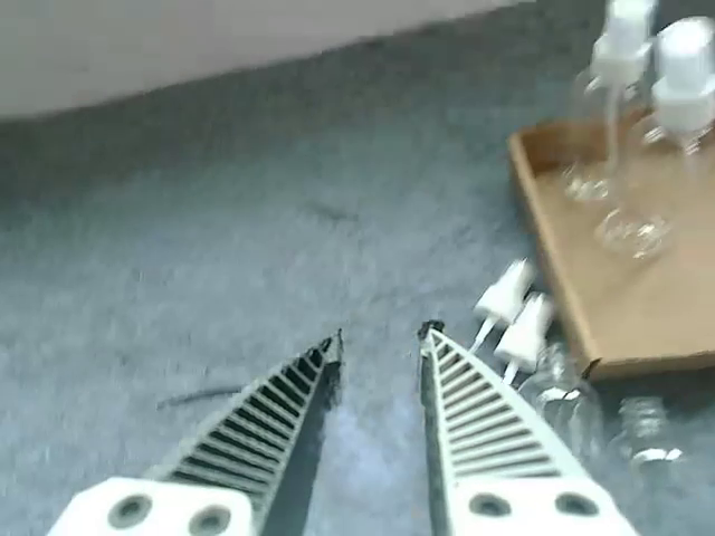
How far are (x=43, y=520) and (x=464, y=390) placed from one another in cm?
33.4

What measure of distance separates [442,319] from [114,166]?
12.95 inches

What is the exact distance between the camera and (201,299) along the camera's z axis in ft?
1.197

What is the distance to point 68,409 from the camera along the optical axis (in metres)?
0.349

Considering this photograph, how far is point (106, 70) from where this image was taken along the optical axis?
47.4cm

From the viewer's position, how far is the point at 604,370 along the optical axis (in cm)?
25.7

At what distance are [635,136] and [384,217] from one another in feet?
0.560

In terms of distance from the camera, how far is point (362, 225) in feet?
1.184

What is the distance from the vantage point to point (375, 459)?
0.285m

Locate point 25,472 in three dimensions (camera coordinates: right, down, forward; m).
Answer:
(-0.221, 0.137, 0.335)

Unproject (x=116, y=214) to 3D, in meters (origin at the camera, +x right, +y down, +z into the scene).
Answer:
(-0.202, -0.044, 0.425)

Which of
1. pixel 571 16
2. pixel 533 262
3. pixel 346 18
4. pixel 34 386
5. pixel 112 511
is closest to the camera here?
pixel 112 511

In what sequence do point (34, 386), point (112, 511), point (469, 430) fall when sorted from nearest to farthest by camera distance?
1. point (112, 511)
2. point (469, 430)
3. point (34, 386)

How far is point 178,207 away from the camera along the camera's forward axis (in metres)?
0.413

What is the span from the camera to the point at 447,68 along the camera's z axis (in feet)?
1.356

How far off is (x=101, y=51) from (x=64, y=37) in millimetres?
30

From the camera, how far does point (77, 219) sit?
0.435 m

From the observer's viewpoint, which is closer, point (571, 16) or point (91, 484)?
point (91, 484)

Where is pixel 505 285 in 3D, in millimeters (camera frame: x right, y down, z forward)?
(87, 11, 295)

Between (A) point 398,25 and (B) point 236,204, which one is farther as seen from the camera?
(A) point 398,25

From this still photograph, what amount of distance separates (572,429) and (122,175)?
40.3 centimetres

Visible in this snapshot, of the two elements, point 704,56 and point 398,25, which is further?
point 398,25

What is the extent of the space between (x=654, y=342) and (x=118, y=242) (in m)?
0.384
